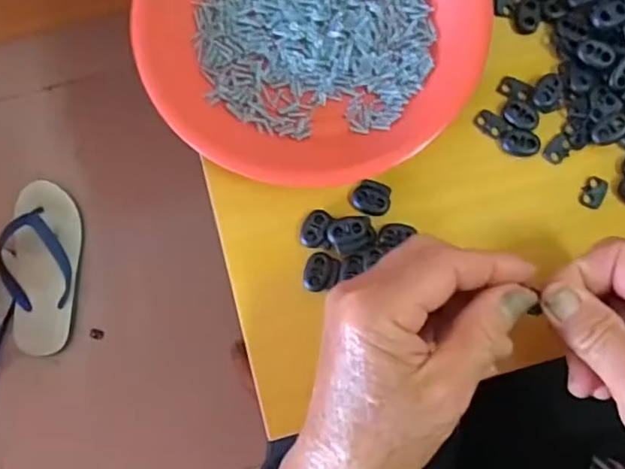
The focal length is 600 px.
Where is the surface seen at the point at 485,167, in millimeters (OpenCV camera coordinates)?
(99, -38, 338)

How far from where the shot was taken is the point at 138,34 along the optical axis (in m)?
0.337

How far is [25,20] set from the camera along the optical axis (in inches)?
34.15

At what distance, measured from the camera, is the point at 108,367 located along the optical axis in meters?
0.836

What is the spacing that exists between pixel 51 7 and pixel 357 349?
2.658ft

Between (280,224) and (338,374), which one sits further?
(280,224)

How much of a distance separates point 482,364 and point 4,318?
746 millimetres

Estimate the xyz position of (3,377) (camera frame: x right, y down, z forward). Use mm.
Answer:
(-406, 189, 820)

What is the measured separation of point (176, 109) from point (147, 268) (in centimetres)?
55.8

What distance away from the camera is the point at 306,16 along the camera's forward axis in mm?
350

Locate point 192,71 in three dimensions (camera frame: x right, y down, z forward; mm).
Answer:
(-68, -93, 350)

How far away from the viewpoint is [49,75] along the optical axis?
35.66 inches

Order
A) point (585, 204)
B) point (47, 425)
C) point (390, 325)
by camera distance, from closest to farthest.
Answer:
point (390, 325) < point (585, 204) < point (47, 425)

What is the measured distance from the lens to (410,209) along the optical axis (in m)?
0.337

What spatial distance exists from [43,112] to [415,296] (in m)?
0.826

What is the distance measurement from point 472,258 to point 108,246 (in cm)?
69.0

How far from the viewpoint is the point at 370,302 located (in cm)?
24.0

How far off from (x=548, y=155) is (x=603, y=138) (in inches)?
1.21

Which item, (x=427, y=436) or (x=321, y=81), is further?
(x=321, y=81)

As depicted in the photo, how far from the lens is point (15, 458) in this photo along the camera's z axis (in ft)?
2.638

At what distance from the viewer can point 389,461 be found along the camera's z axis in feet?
0.781

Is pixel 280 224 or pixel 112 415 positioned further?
pixel 112 415

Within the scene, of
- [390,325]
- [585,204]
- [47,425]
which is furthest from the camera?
[47,425]
